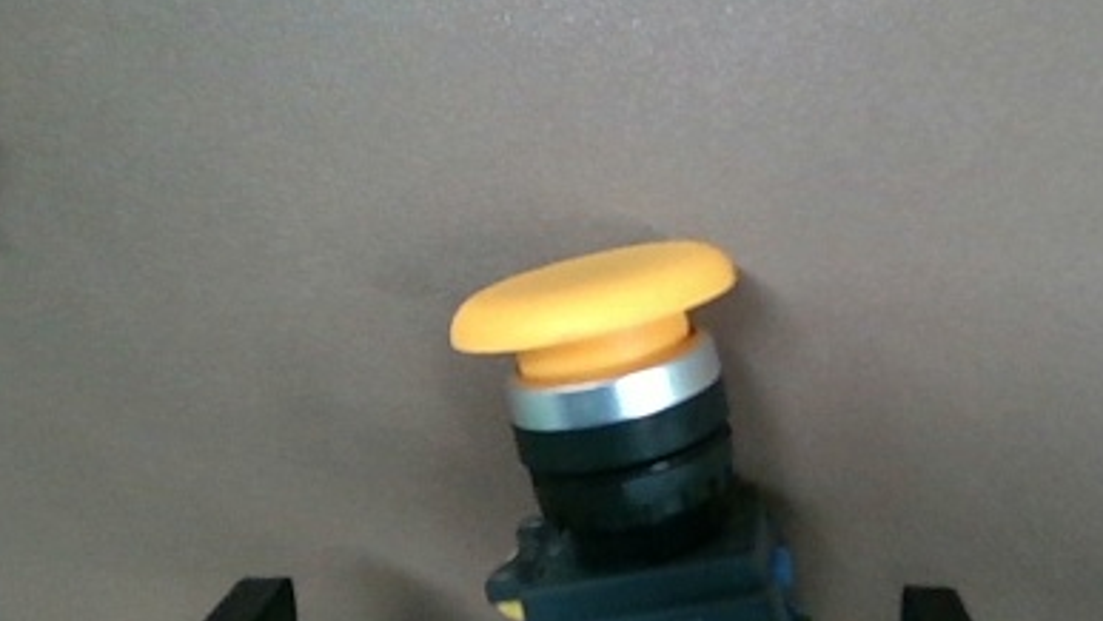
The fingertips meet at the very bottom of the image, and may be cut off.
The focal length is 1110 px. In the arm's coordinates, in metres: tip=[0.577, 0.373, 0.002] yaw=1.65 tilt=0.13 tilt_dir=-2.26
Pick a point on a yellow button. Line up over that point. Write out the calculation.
Yellow button: pixel (602, 314)
Going straight down, the gripper lands at: (610, 619)
Offset right in the image ≈ 0.004 m
Offset up in the image ≈ 0.048 m
Image right, in the arm's axes = (cos(yaw), sin(yaw)) = (cos(1.65), sin(1.65)) = (-0.079, 0.997)
Image up, in the arm's axes = (-sin(yaw), cos(yaw)) = (-0.997, -0.079)
Move = offset right × image right + offset up × image up = 0.004 × (-0.079, 0.997) + 0.048 × (-0.997, -0.079) = (-0.048, 0.000) m
Goal = tip + move = (0.577, 0.373) + (-0.048, 0.000) = (0.529, 0.373) m
Length of the move = √((-0.048)² + 0.000²) = 0.048 m
Lined up already (within 0.02 m)? 0.048 ≥ 0.02, so no
